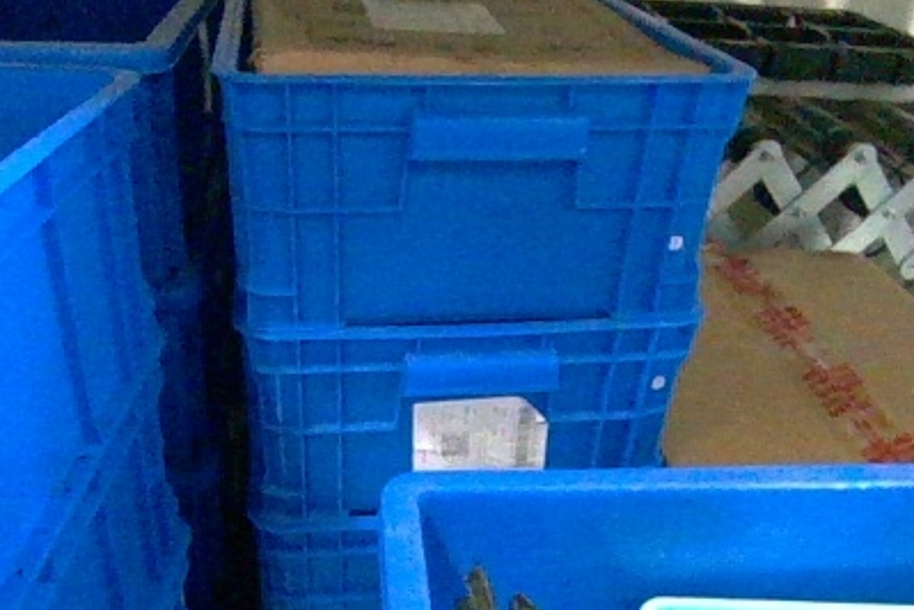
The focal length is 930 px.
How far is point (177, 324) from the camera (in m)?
0.61
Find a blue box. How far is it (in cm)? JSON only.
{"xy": [406, 198], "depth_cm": 55.5}
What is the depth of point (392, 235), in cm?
56.6
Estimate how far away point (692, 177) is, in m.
0.58
